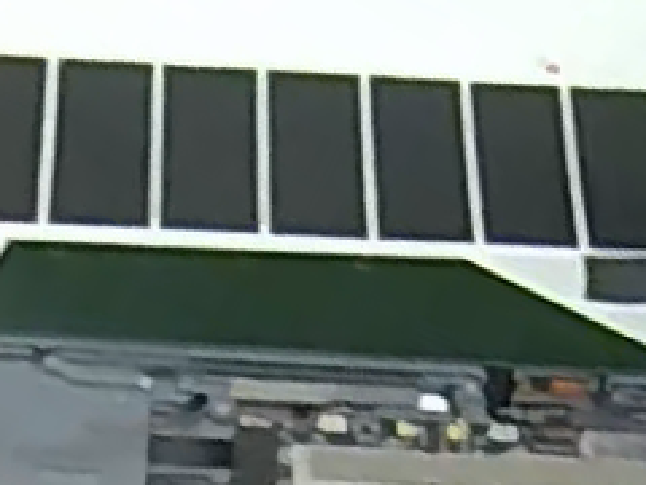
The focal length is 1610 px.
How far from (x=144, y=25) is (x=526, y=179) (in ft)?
0.35

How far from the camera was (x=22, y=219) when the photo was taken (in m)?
0.39

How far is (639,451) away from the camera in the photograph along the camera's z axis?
0.36 m

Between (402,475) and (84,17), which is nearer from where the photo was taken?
(402,475)

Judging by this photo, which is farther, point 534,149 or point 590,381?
point 534,149

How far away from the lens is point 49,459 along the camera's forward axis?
0.34 m

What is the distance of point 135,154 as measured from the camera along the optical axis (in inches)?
15.84

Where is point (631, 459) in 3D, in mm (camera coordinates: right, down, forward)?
(68, 48, 356)

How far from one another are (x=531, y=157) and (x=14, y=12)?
0.14 m

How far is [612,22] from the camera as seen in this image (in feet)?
1.45

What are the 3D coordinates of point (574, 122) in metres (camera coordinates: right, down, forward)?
(0.066, -0.032, 0.425)

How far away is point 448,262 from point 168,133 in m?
0.08

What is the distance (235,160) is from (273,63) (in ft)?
0.10

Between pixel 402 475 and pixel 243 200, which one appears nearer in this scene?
pixel 402 475

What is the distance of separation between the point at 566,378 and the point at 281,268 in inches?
2.94

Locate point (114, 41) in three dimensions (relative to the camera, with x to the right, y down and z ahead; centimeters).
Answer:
(-5.4, -5.2, 41.8)

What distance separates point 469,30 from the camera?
43.5 centimetres

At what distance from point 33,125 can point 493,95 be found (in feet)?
0.40

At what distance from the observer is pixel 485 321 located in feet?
1.29

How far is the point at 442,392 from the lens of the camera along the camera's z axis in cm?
36.0

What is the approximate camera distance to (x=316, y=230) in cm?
39.7
